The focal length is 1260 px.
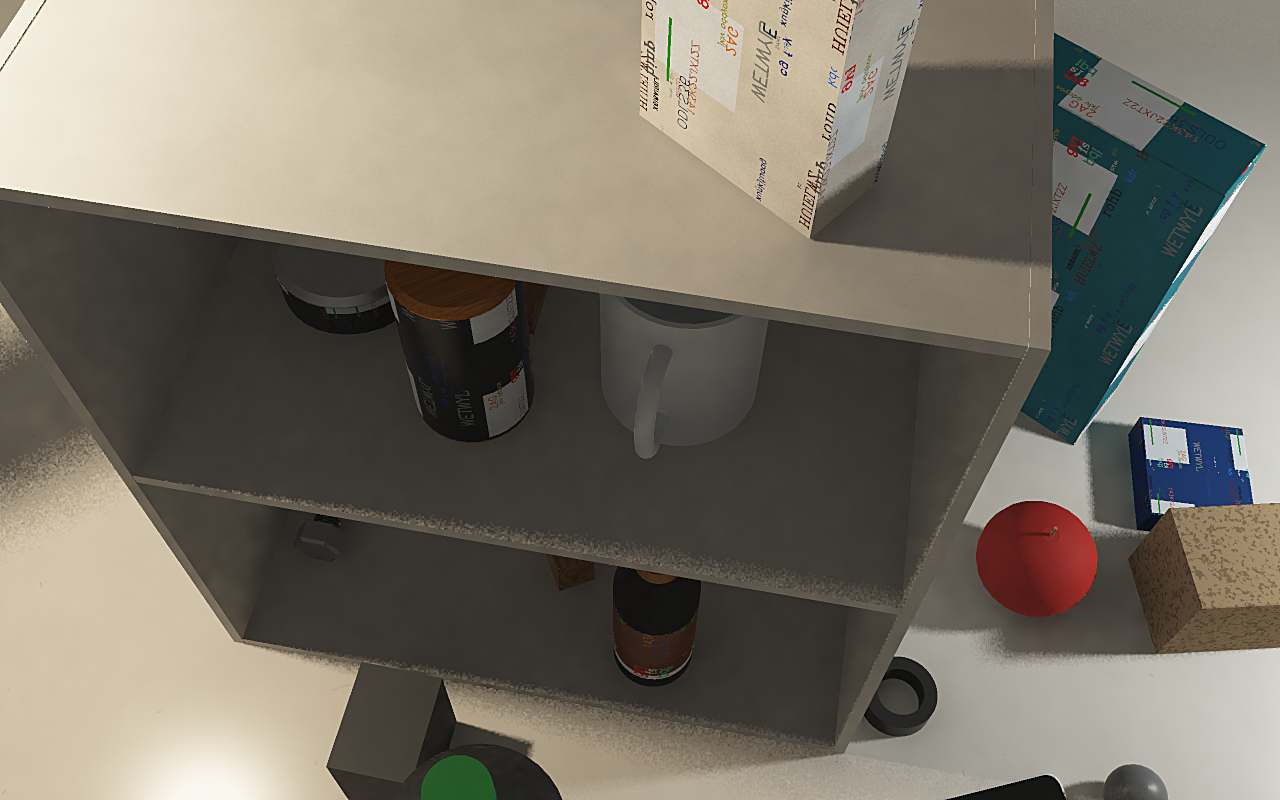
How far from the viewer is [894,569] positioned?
654mm

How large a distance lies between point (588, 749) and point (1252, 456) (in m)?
0.559

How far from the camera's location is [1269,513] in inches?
33.69

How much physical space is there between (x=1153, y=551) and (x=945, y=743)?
0.201 metres

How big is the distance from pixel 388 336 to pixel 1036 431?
0.526 meters

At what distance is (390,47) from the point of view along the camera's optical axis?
0.520 m

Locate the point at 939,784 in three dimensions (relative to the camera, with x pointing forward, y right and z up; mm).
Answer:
(836, 199, -255)

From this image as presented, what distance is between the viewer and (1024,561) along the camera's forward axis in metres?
0.849

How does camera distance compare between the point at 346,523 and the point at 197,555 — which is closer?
the point at 197,555

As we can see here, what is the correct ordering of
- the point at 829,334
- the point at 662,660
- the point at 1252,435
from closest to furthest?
the point at 829,334, the point at 662,660, the point at 1252,435

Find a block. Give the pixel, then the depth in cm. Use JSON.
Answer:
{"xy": [389, 730], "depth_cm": 76.5}

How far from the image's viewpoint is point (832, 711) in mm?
854

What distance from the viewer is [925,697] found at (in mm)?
848

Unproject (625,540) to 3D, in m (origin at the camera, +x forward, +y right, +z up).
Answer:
(0.661, -0.008, -0.074)

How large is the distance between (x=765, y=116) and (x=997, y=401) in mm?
143

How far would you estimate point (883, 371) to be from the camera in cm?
72.0

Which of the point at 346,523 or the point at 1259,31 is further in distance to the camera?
the point at 1259,31

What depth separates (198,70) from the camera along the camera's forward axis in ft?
1.676
